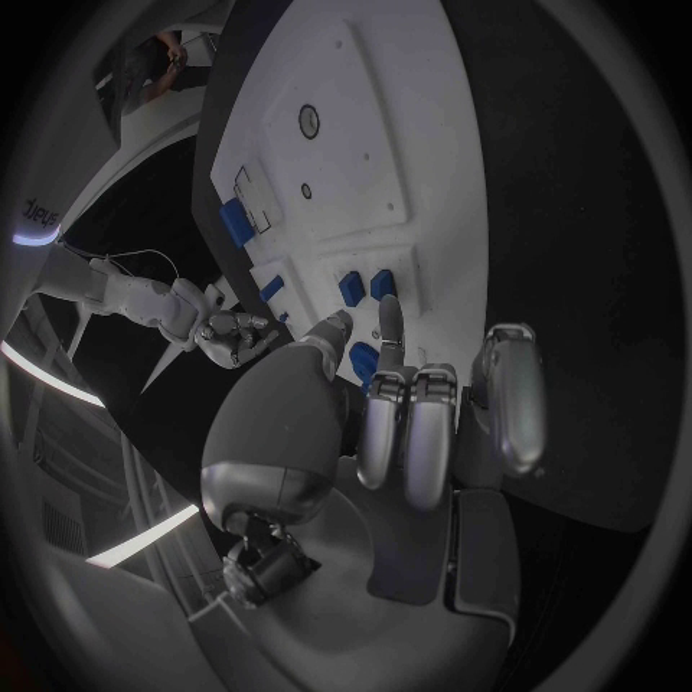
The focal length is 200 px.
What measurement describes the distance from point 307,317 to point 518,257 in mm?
268

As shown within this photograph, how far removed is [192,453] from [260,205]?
58.60 inches

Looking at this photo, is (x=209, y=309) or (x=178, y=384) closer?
(x=209, y=309)

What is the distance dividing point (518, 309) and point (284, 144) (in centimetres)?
21.3

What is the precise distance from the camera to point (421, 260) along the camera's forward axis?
0.445ft

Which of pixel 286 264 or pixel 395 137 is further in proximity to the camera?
pixel 286 264

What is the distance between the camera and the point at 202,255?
1070 mm

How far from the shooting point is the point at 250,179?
170 mm

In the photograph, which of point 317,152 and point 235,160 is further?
point 235,160

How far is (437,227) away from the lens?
11.3cm

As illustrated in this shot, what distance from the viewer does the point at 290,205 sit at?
189 mm

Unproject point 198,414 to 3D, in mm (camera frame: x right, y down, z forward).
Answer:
(-1016, 362, 1068)

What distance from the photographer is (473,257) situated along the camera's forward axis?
0.352 ft

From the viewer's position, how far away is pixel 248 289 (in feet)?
1.565

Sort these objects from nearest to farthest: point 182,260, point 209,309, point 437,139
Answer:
point 437,139, point 209,309, point 182,260

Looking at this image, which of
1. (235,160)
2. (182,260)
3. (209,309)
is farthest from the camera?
(182,260)

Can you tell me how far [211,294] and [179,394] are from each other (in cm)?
110.6

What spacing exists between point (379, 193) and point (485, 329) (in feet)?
0.368

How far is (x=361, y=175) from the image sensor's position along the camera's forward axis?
0.376 ft

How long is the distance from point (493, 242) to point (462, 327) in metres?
0.062

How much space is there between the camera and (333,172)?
12.5 centimetres

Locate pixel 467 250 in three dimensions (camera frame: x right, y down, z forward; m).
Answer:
(0.076, -0.050, 0.107)

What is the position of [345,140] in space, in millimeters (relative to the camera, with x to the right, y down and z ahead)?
(-3, -110, 104)
